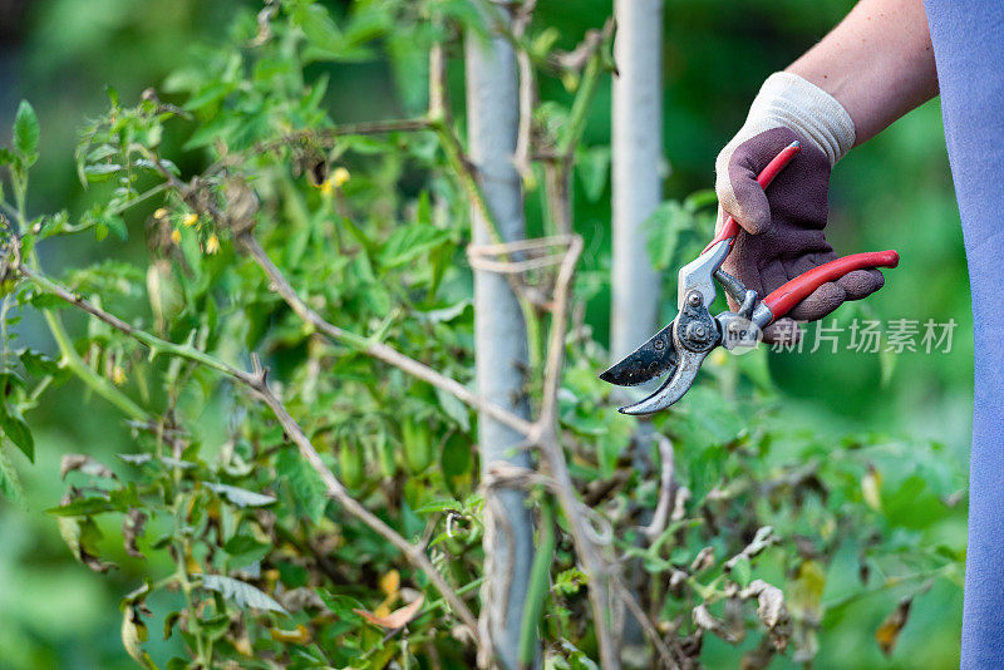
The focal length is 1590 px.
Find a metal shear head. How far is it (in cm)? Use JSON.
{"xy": [677, 339], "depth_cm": 104.5}
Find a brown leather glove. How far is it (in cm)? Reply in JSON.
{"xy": [788, 198], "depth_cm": 106.1}
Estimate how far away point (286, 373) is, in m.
1.414
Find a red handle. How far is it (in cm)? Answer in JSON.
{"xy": [822, 276], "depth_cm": 103.9}
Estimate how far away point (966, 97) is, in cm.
99.2
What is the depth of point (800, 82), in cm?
105.2
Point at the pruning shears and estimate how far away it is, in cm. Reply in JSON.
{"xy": [726, 325], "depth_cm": 104.4}
